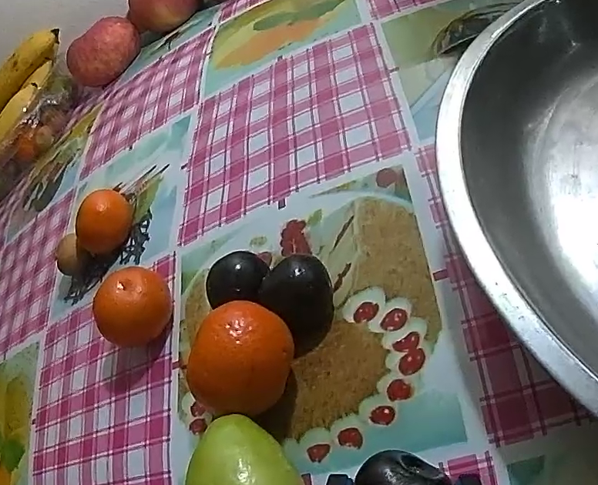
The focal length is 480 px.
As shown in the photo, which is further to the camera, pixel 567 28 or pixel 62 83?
pixel 62 83

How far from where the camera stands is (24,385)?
0.265 meters

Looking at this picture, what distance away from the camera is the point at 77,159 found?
1.246ft

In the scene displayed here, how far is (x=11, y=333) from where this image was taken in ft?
1.005

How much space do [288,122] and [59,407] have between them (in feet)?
0.643

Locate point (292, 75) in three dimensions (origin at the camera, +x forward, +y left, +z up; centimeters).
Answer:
(27.3, 0.8, 10.1)

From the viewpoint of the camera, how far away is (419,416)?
0.134m

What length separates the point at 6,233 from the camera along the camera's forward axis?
403mm

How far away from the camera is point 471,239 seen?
122 mm

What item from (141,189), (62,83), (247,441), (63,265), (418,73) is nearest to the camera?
(247,441)

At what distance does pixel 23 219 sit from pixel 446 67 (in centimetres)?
37.2

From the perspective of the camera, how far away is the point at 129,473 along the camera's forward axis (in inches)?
7.10

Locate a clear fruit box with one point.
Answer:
(38,134)

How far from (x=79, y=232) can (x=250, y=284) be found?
0.137 m

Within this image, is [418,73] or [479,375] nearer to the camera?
[479,375]

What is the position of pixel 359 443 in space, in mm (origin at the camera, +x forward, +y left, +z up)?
(139, -18, -63)

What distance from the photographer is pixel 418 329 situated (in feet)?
0.492

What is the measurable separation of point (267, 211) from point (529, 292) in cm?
12.9
